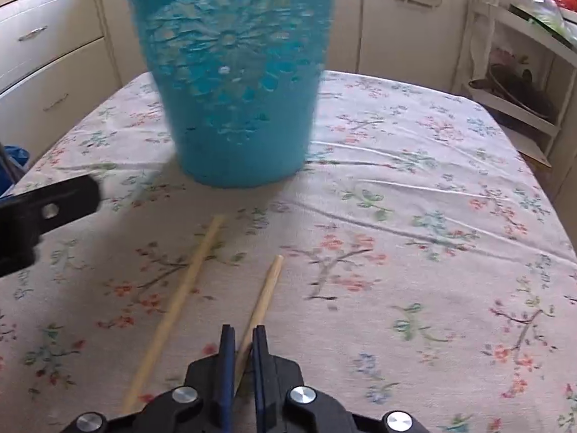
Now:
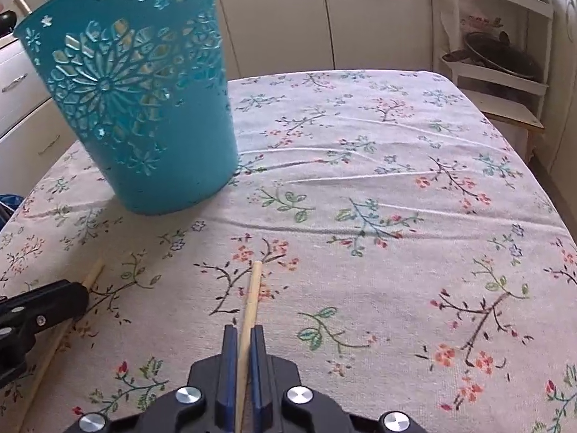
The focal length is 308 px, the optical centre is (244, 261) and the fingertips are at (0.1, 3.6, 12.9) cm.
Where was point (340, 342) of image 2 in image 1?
[428, 335]
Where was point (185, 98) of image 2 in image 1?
[299, 77]
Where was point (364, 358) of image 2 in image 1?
[447, 351]
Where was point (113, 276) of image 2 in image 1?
[183, 246]
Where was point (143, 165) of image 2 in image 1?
[236, 133]
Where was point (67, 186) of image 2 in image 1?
[107, 141]
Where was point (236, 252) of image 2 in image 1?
[323, 239]
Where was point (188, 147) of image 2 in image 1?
[285, 126]
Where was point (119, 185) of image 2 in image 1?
[196, 148]
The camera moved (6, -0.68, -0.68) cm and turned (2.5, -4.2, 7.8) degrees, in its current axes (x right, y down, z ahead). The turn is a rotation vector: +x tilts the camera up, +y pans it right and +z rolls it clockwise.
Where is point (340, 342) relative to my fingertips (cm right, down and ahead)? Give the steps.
Same point in image 1: (428, 335)
Lens distortion: too large to triangulate
Estimated depth ≈ 12.3 cm
Right of the camera ≈ 4.1 cm
Down from the camera ≈ 3.4 cm
Offset = (right, down, depth) - fingertips = (4.1, 3.4, 12.3) - (0.1, 3.6, 12.9) = (4.0, -0.2, -0.6) cm
Between the fingers? maybe
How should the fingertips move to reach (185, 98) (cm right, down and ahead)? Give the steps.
Same point in image 1: (299, 77)
Lens distortion: too large to triangulate
Estimated depth ≈ 15.3 cm
Right of the camera ≈ -3.3 cm
Down from the camera ≈ -9.1 cm
Offset = (right, down, depth) - fingertips = (-3.3, -9.1, 15.3) - (0.1, 3.6, 12.9) = (-3.4, -12.7, 2.4) cm
Between the fingers? no
